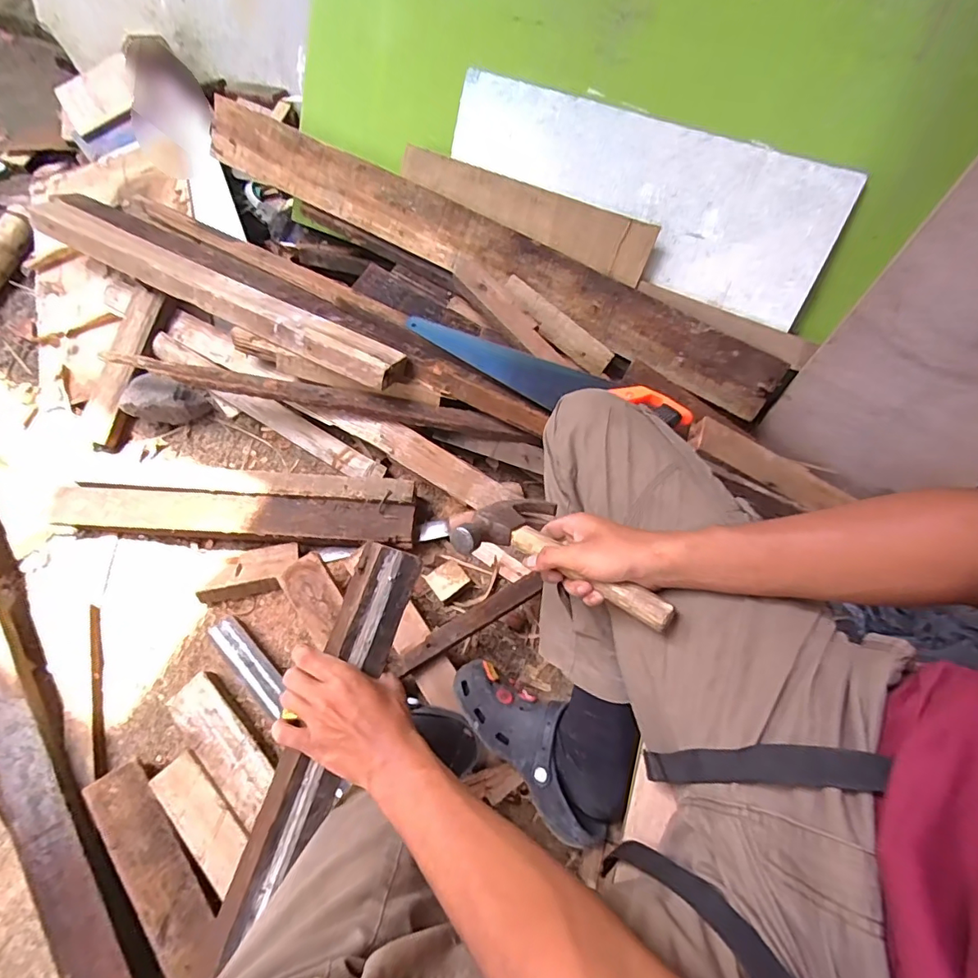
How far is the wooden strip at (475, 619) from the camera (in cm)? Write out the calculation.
Endpoints: (392, 672), (540, 578)
Real size ≈ 24.4 cm
Size in the image = √((540 - 392)² + (672 - 578)²) = 175 px
Focal length ≈ 510 px
Distance = focal length · real size / size in the image = 510 · 24.4 / 175 = 71.1 cm
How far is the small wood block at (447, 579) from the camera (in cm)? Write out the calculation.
Endpoints: (432, 592), (463, 569)
Real size ≈ 6.1 cm
Size in the image = √((463 - 432)² + (592 - 569)²) = 39 px
Distance = focal length · real size / size in the image = 510 · 6.1 / 39 = 79.8 cm
